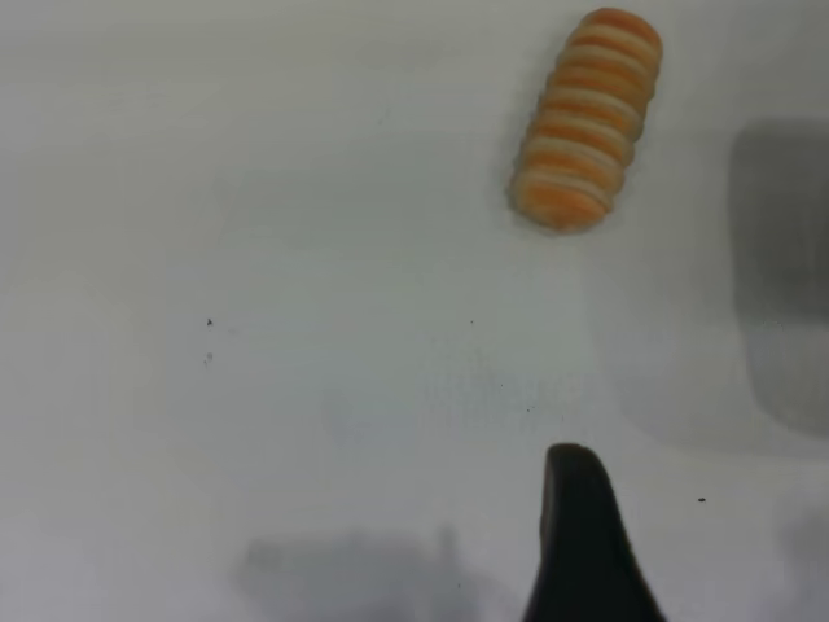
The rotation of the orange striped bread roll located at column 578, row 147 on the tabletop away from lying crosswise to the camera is 68°.
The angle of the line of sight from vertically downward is 16°.
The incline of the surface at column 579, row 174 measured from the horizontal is 5°.
